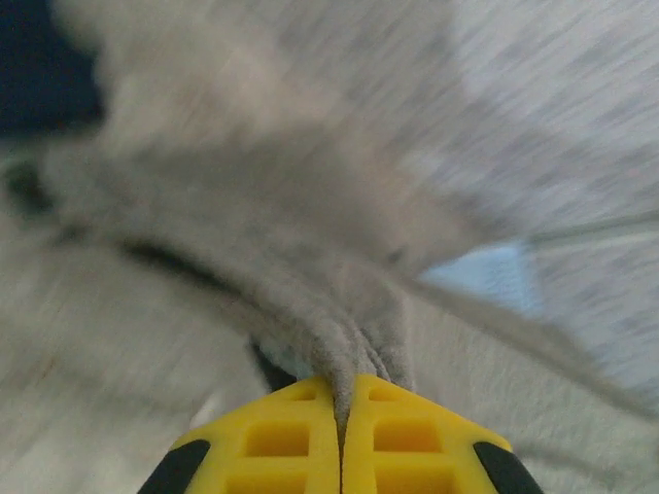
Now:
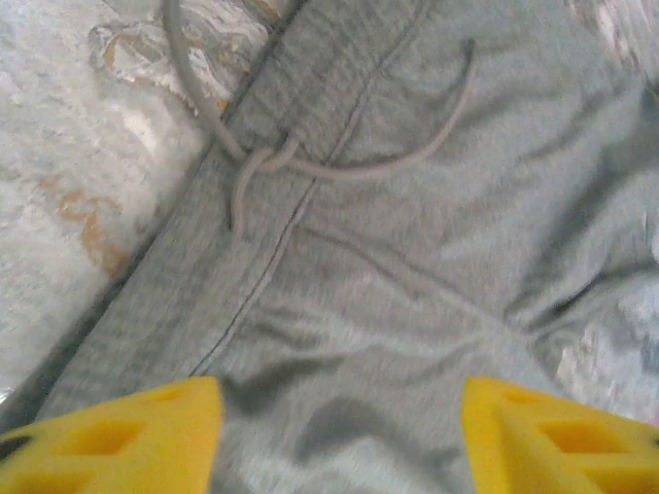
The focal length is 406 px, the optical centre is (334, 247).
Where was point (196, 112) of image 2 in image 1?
out of view
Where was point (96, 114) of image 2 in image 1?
out of view
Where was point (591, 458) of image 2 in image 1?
on the gripper
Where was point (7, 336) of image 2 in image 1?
out of view
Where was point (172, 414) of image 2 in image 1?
on the gripper
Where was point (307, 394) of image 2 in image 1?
out of view
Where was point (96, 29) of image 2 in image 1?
out of view
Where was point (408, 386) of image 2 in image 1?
out of view
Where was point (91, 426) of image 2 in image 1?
on the gripper
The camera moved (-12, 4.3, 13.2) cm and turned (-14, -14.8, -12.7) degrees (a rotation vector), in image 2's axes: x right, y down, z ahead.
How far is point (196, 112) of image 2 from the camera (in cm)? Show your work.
Match in image 1: out of view, so can't triangulate
Estimated depth ≈ 17.0 cm
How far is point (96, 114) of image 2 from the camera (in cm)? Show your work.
Match in image 1: out of view, so can't triangulate
Estimated depth ≈ 15.2 cm
